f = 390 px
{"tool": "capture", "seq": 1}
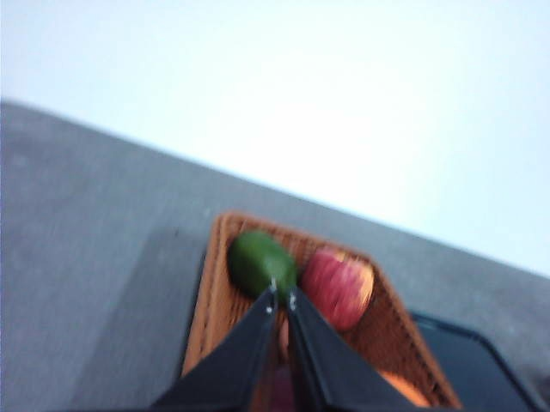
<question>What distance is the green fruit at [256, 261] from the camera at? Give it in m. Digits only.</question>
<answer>0.374</answer>
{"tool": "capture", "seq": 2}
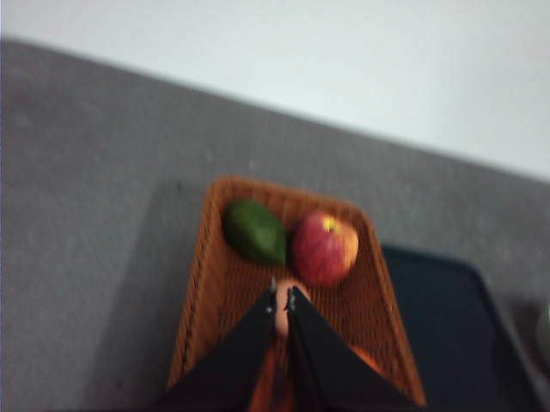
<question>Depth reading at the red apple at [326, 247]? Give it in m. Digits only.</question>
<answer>0.388</answer>
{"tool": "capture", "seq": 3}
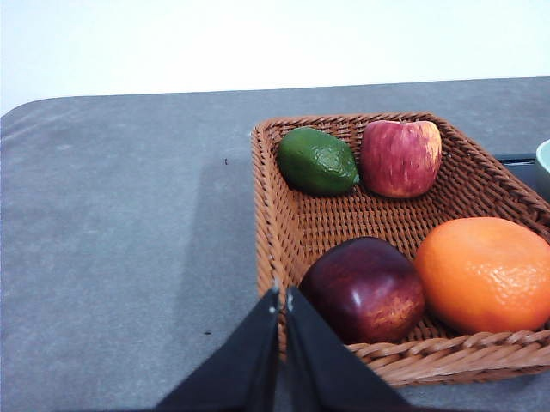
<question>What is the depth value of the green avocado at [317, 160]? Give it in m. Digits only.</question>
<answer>0.346</answer>
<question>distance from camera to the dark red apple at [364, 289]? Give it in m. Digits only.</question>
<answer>0.196</answer>
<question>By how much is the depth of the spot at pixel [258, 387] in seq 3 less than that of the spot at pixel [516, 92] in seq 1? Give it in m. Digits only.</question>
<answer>0.660</answer>
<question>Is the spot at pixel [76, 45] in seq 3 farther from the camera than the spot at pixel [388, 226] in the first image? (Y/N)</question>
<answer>N</answer>
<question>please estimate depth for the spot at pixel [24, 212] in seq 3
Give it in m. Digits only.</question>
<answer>0.381</answer>
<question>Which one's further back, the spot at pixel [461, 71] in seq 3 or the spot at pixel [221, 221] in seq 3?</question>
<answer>spot at pixel [461, 71] in seq 3</answer>
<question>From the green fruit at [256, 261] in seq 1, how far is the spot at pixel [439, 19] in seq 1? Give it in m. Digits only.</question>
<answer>0.559</answer>
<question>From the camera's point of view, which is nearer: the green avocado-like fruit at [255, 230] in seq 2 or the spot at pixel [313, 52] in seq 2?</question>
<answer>green avocado-like fruit at [255, 230] in seq 2</answer>
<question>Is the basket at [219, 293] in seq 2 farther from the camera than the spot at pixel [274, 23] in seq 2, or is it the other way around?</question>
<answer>spot at pixel [274, 23] in seq 2</answer>
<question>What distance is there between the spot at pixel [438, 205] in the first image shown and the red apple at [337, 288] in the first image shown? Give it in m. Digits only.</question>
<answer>0.539</answer>
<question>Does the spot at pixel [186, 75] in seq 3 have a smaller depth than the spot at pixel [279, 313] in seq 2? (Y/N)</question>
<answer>N</answer>
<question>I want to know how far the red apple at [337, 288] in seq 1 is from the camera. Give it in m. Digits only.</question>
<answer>0.363</answer>
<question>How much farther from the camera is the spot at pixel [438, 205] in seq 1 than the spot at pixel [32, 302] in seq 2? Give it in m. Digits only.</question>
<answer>0.481</answer>
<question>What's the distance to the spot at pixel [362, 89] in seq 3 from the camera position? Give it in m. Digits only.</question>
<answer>0.700</answer>
